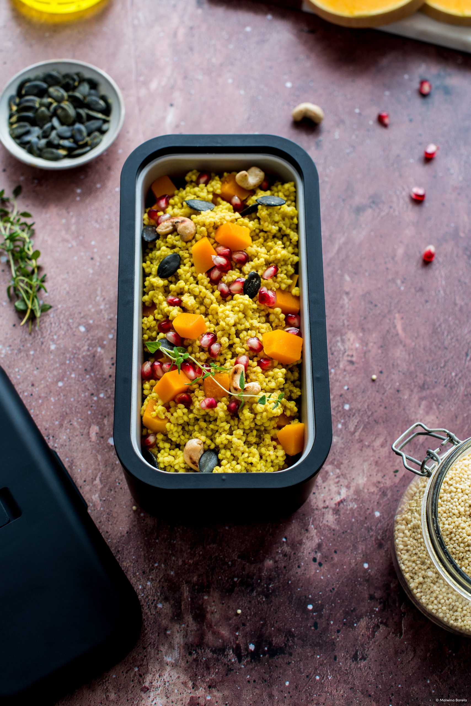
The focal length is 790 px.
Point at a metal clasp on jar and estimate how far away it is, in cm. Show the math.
Location: (429, 451)
Opposite edges: (398, 455), (455, 435)
Span in the image = √((455 − 398)² + (455 − 435)²) = 60 px
Physical span ≈ 3.4 cm
Depth = focal length × physical span ÷ span in the image = 790 × 3.4 ÷ 60 = 44.8 cm
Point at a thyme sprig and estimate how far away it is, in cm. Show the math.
Location: (213, 369)
Opposite edges: (145, 342), (278, 404)
Span in the image = √((278 − 145)² + (404 − 342)²) = 147 px
Physical span ≈ 7.7 cm
Depth = focal length × physical span ÷ span in the image = 790 × 7.7 ÷ 147 = 41.4 cm
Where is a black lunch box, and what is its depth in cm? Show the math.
Location: (131, 347)
Opposite edges: (215, 135), (224, 519)
Span in the image = √((224 − 215)² + (519 − 135)²) = 384 px
Physical span ≈ 20.8 cm
Depth = focal length × physical span ÷ span in the image = 790 × 20.8 ÷ 384 = 42.8 cm
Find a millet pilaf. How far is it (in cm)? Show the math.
Location: (228, 327)
Opposite edges: (222, 471), (224, 174)
Span in the image = √((224 − 222)² + (471 − 174)²) = 297 px
Physical span ≈ 16.3 cm
Depth = focal length × physical span ÷ span in the image = 790 × 16.3 ÷ 297 = 43.4 cm
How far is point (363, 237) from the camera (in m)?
0.548
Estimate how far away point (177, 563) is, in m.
0.479
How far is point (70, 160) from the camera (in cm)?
53.4
